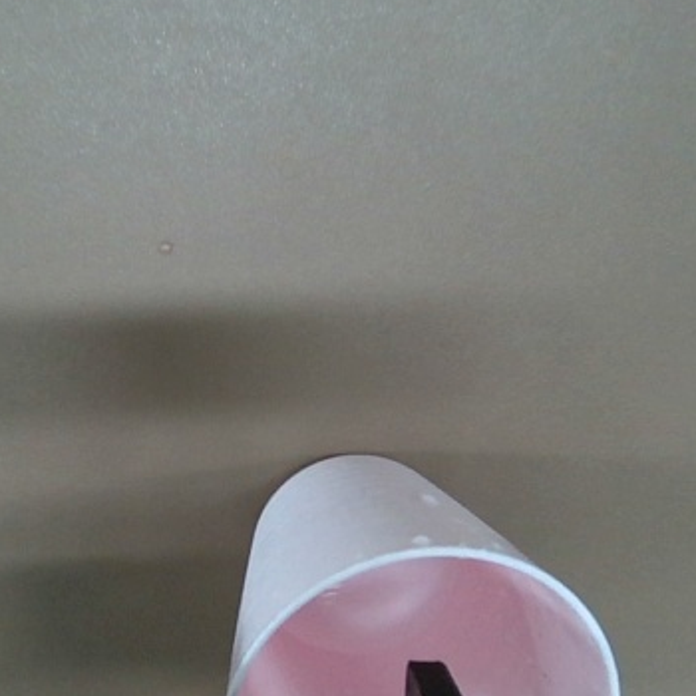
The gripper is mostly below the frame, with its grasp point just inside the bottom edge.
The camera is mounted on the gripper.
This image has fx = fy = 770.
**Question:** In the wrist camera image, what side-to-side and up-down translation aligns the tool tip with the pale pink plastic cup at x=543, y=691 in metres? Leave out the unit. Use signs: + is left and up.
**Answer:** [-0.075, -0.002]

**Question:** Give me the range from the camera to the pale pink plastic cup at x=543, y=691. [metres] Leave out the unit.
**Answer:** 0.163

